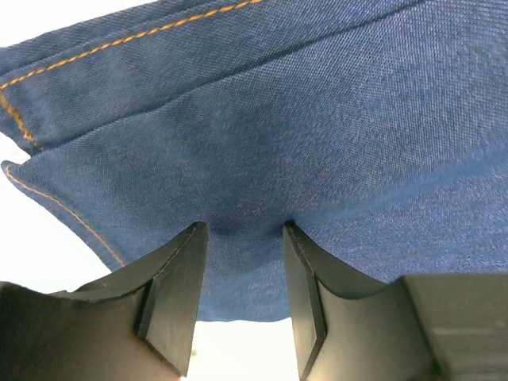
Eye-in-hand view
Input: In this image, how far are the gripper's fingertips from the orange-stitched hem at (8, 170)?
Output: Close to 12.0 cm.
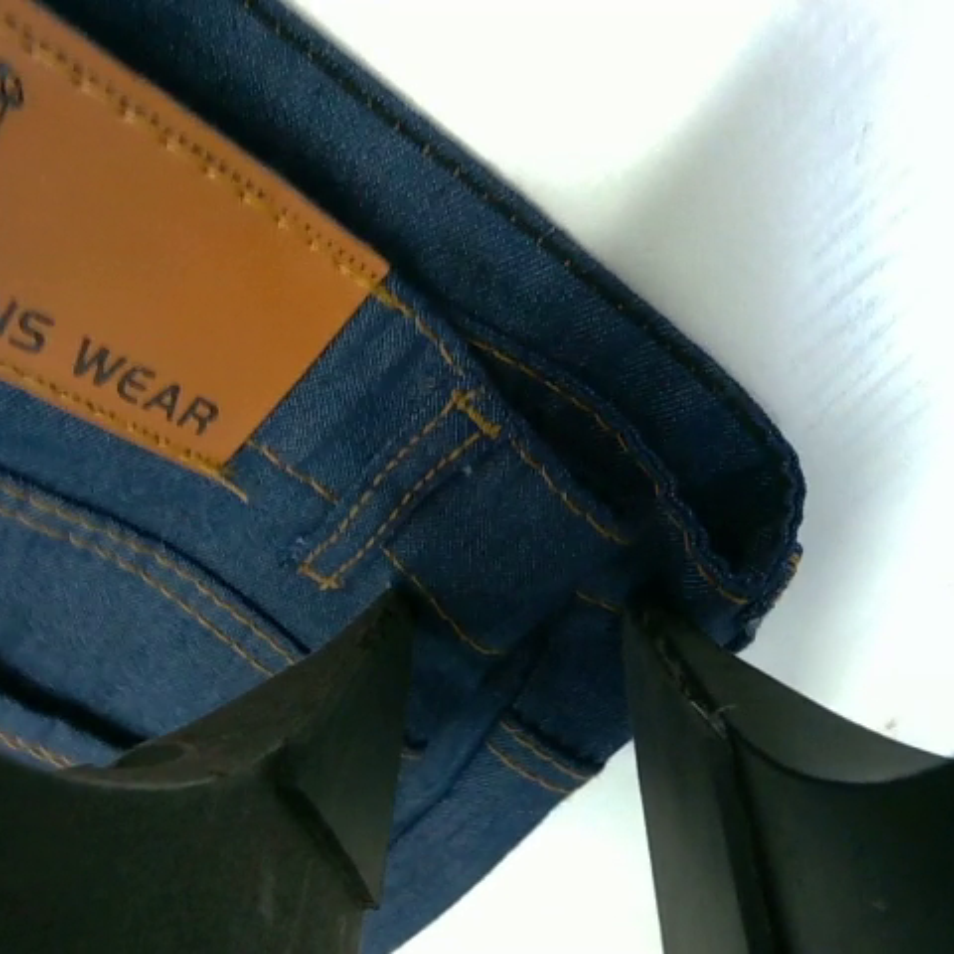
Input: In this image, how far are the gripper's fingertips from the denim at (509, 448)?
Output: Close to 4.0 cm.
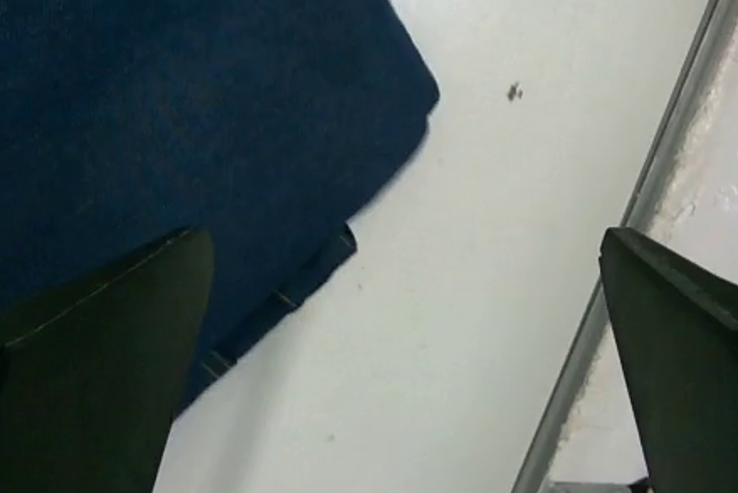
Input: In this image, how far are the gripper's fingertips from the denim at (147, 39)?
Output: Close to 15.4 cm.
